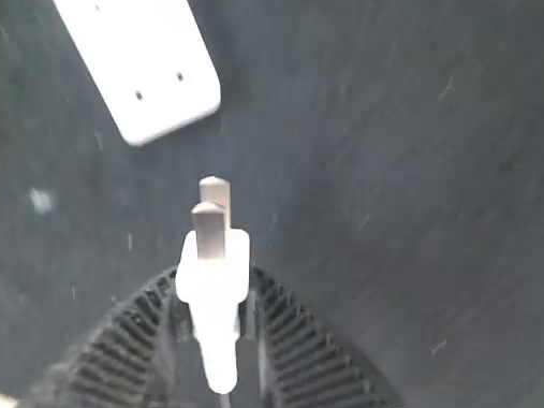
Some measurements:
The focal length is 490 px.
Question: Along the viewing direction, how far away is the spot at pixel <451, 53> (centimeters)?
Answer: About 16.1 centimeters.

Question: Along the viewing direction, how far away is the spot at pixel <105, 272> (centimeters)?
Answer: About 15.8 centimeters.

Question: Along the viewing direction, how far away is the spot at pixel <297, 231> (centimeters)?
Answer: About 16.8 centimeters.

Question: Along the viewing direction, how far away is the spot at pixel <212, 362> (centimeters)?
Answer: About 12.2 centimeters.

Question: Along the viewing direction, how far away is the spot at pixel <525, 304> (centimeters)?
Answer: About 19.5 centimeters.

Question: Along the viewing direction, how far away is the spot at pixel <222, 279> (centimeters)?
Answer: About 11.7 centimeters.

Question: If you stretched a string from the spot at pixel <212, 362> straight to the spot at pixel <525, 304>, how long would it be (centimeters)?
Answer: It comes to 13.4 centimeters.

